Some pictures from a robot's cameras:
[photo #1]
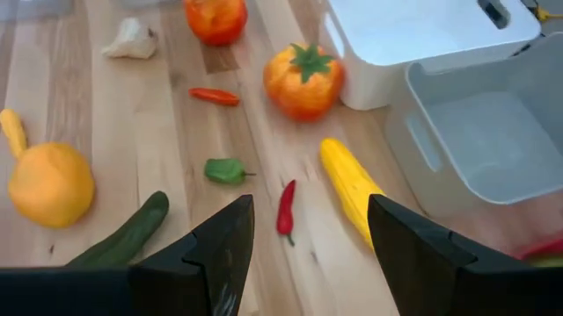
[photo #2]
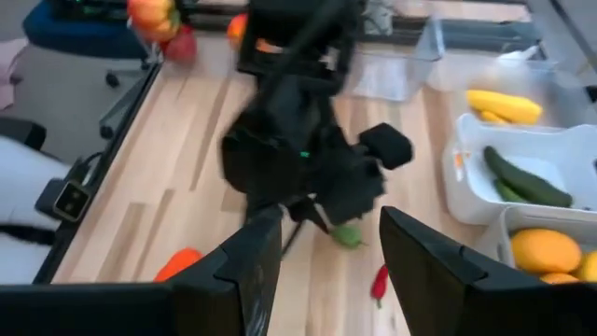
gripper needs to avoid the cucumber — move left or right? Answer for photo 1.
right

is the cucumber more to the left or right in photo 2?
right

